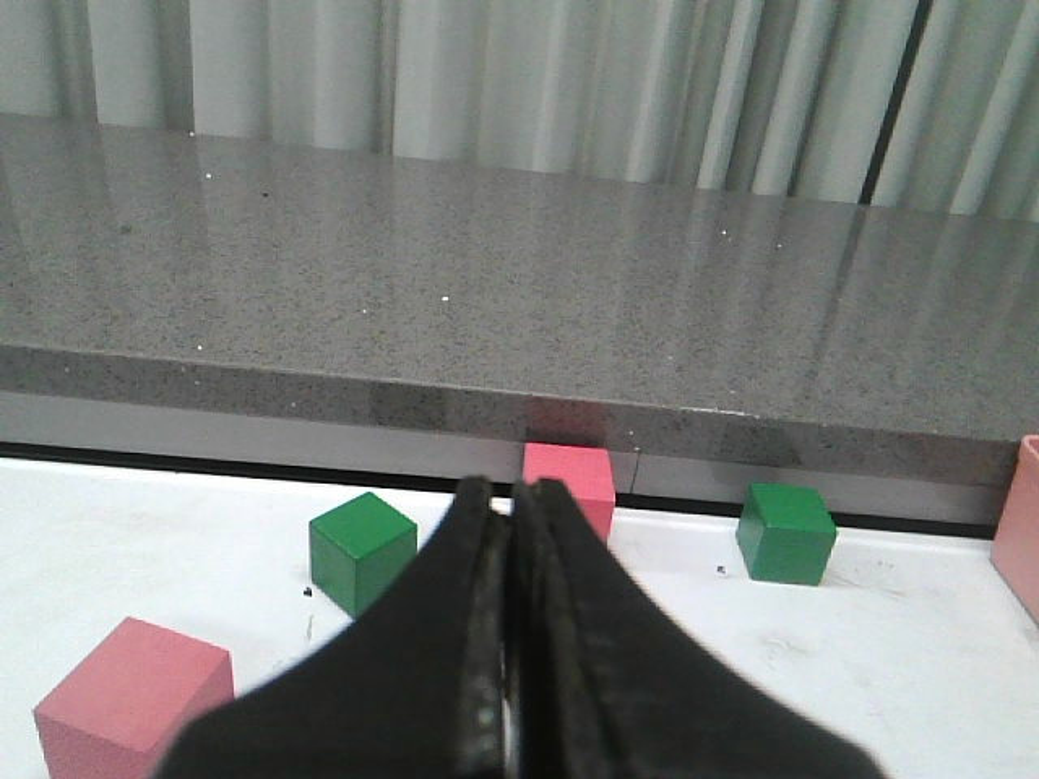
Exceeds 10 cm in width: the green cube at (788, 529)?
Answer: No
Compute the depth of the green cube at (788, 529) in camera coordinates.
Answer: About 53 cm
